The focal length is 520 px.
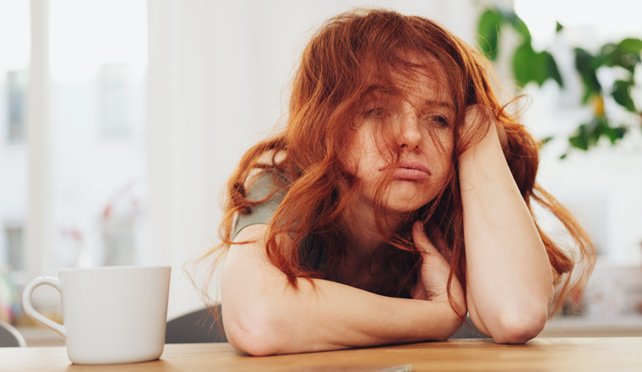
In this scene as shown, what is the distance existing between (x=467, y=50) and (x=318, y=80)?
0.25 meters

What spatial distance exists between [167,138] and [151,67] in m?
0.30

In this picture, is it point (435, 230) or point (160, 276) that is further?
point (435, 230)

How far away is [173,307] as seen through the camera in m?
1.91

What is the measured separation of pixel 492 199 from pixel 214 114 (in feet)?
4.74

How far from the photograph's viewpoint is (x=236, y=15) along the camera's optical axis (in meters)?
2.04

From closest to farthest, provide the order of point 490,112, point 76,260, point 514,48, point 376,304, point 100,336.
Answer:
point 100,336
point 376,304
point 490,112
point 514,48
point 76,260

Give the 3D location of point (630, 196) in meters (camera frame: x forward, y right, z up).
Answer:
(2.03, 1.20, -0.04)

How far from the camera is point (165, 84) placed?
2047mm

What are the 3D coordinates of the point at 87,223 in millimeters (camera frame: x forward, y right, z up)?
(2246, -1001, -161)

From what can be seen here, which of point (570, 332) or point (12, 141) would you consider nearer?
point (570, 332)

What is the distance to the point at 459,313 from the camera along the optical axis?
27.9 inches

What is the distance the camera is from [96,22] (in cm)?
235

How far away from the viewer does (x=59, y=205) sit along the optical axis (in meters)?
2.26

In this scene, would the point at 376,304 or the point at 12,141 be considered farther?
the point at 12,141

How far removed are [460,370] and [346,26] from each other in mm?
597

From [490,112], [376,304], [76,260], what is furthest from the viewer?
[76,260]

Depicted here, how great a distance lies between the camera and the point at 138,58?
7.65 ft

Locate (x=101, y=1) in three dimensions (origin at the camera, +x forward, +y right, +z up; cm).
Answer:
(235, -98, 83)

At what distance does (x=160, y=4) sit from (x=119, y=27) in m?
0.38

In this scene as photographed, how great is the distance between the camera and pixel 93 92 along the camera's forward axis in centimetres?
233

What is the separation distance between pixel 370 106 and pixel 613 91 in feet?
4.27

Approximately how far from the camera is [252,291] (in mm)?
609
